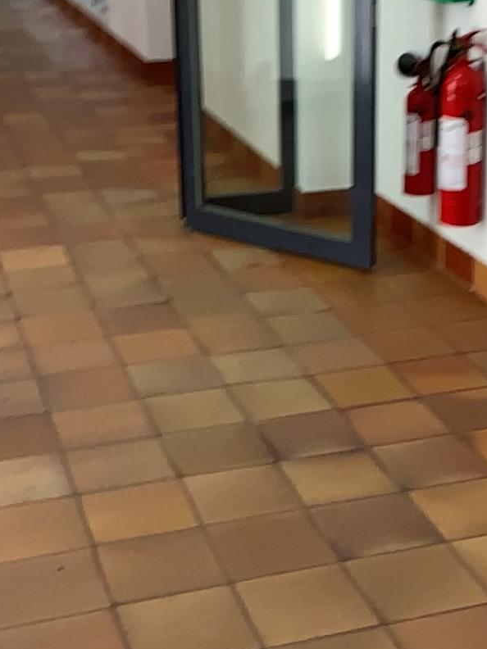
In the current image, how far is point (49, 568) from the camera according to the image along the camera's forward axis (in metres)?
2.89

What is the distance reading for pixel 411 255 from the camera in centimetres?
472

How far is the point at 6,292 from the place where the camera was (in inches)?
176

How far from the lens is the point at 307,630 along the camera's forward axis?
2655 millimetres

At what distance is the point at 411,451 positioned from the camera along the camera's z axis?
3.35 m

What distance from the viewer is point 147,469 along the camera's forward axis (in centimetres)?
330

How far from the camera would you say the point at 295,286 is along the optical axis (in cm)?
449

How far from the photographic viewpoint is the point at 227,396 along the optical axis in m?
3.69
